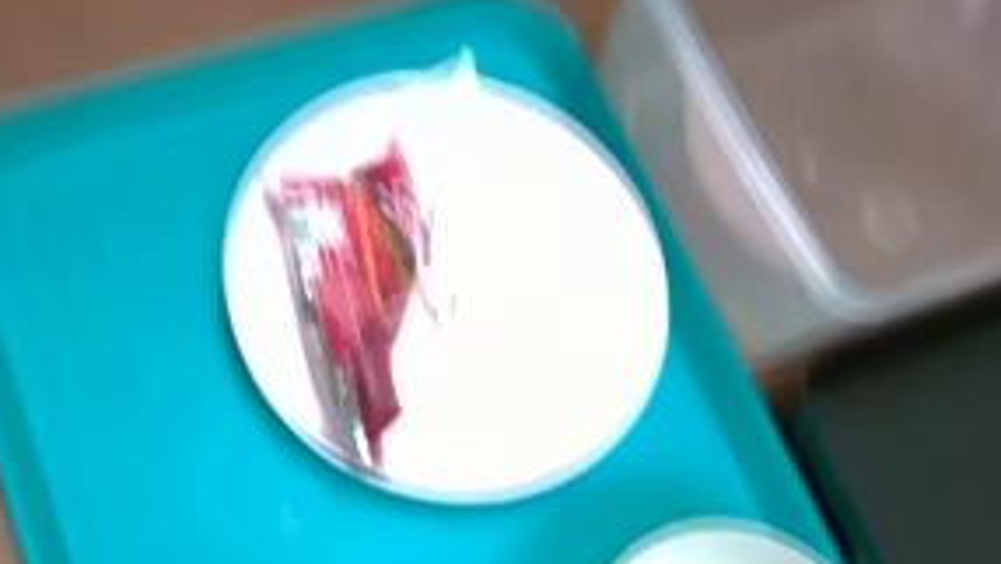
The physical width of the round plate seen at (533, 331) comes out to 18.5 cm.
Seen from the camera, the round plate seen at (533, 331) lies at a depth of 48.2 cm.
